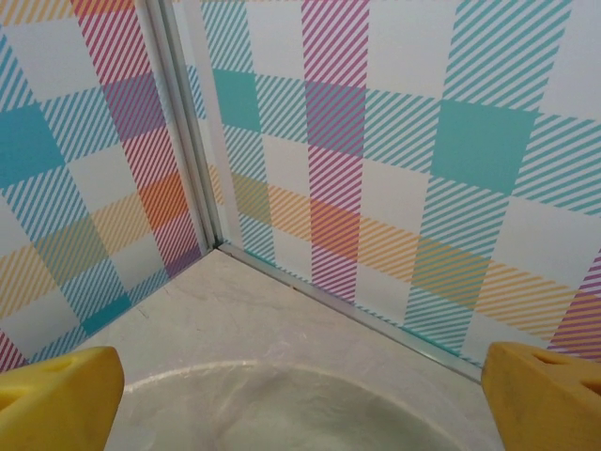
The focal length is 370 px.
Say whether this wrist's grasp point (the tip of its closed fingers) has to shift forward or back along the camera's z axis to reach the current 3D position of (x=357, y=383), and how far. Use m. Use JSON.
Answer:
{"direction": "forward", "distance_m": 0.079}

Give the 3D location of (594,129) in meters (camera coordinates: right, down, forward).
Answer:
(0.253, -0.083, 0.310)

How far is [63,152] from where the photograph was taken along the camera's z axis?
51.4 centimetres

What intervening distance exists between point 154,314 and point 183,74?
0.396 m

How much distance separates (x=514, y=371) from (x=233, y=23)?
524mm

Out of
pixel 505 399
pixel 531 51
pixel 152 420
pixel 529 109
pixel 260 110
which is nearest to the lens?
pixel 505 399

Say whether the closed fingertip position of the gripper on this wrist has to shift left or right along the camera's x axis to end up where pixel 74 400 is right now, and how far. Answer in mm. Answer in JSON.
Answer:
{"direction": "left", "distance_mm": 47}

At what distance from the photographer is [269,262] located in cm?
72.2

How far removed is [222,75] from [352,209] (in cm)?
27.8

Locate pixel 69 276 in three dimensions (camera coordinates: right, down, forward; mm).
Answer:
(-361, 80, 584)

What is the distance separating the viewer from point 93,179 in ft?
1.846

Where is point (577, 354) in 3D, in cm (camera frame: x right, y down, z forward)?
(32.3, 14.7, 41.9)

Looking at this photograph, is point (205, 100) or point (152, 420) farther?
point (205, 100)

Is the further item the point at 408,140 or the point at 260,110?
the point at 260,110

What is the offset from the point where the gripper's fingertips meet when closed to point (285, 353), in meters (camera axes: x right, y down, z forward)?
(-0.018, 0.150, 0.444)

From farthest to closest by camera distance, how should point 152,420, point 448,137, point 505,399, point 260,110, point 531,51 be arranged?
point 260,110
point 448,137
point 531,51
point 152,420
point 505,399

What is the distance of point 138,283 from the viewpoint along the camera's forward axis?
69.7cm

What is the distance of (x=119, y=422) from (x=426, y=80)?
383 millimetres

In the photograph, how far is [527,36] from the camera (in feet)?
1.004

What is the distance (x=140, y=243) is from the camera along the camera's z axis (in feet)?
2.201

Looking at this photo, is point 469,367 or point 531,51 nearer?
point 531,51

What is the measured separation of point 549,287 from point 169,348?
1.671ft

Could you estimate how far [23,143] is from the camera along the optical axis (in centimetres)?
47.2

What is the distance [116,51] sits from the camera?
0.525m

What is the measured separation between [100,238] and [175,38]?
33.8 cm

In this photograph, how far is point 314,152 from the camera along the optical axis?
1.694 ft

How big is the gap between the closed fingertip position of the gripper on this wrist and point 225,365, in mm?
107
